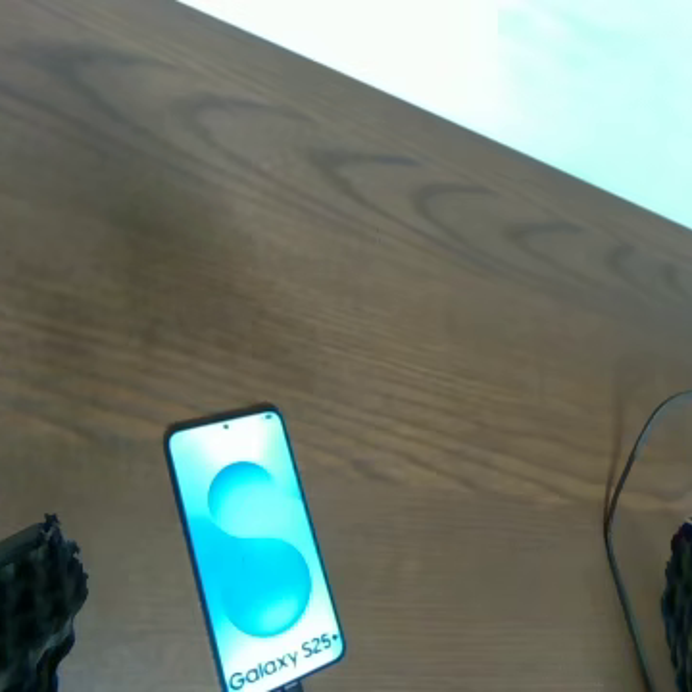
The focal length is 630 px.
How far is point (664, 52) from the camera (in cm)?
52.5
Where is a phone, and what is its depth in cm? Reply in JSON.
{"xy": [262, 577], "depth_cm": 36.6}
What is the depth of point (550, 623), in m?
0.467
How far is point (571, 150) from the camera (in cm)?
63.7
